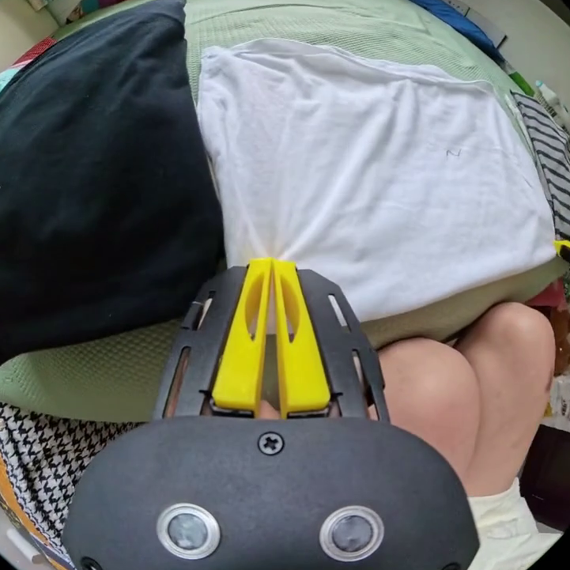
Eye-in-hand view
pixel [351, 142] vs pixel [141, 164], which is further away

pixel [351, 142]

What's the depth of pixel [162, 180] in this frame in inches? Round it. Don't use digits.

six inches

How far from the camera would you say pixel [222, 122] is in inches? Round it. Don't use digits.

eight inches

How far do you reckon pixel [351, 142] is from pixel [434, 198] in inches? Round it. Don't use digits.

six inches

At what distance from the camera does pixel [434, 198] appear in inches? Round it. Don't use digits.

ten inches

